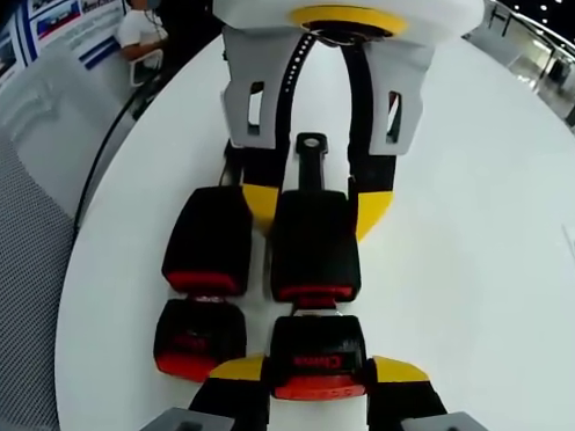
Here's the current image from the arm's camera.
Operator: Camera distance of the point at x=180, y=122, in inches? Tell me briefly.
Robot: The distance between the lens and the point at x=180, y=122 is 10.8 inches.
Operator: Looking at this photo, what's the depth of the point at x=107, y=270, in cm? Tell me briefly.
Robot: The point at x=107, y=270 has a depth from the camera of 16.7 centimetres.
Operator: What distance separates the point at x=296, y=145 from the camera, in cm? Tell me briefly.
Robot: The point at x=296, y=145 sits 22.8 centimetres from the camera.
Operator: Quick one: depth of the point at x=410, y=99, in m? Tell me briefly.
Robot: The point at x=410, y=99 is at a depth of 0.104 metres.
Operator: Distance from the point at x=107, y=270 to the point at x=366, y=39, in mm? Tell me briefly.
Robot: The Euclidean distance from the point at x=366, y=39 to the point at x=107, y=270 measures 239 millimetres.
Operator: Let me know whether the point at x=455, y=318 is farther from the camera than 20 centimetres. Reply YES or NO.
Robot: NO
